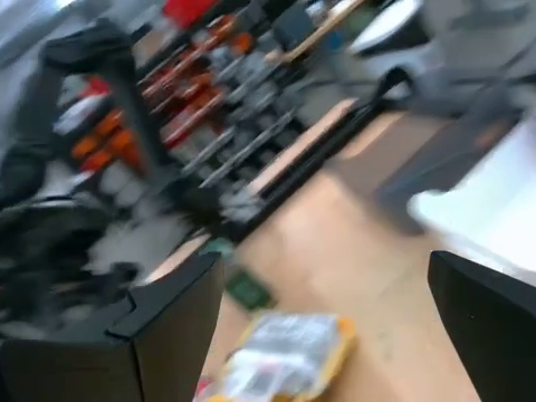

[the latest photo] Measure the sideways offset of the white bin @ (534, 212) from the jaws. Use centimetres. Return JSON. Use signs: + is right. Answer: {"right_cm": 20.7}
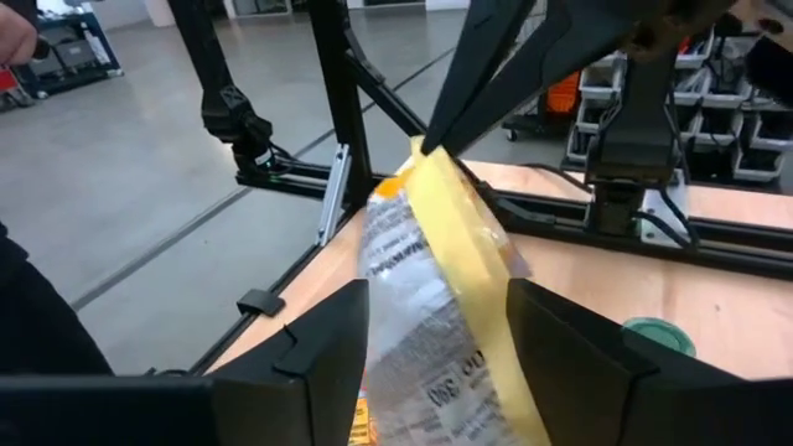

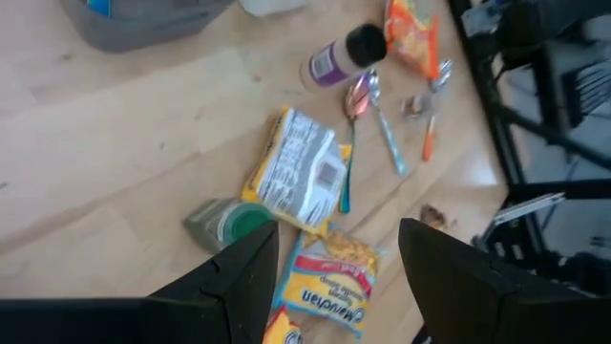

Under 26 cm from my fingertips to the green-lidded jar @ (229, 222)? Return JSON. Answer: {"answer": true}
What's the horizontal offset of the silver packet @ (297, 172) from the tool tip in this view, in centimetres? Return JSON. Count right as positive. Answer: {"right_cm": -2.3}
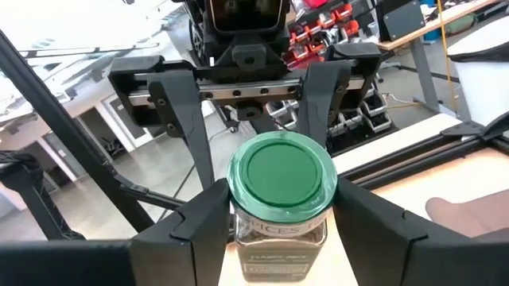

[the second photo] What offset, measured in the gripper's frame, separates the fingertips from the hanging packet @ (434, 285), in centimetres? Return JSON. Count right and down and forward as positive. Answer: {"right_cm": 0.0, "down_cm": 0.0, "forward_cm": 0.4}
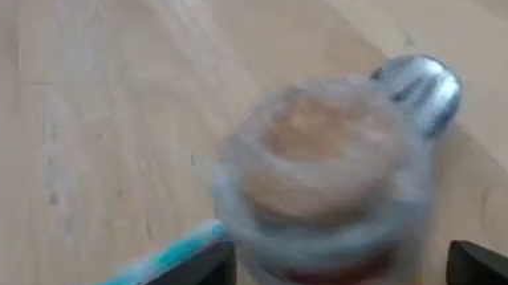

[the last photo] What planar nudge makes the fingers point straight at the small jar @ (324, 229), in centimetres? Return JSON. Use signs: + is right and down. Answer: {"right_cm": -0.6, "down_cm": -1.9}
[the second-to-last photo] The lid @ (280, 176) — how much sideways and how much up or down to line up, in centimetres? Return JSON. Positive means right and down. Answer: {"right_cm": -0.1, "down_cm": -0.9}
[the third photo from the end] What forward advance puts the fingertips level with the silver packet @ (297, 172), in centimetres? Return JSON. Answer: {"answer_cm": 23.0}
